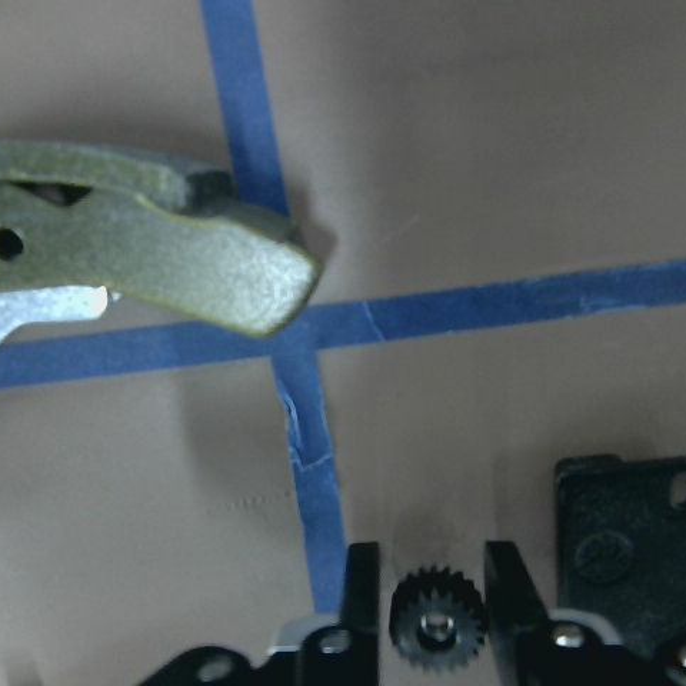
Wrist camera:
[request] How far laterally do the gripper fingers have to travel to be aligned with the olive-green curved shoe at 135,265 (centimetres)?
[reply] Left by 5.7 centimetres
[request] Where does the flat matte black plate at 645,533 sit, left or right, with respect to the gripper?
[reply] Right
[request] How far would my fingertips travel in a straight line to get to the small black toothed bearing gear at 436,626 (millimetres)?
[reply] ~12 millimetres
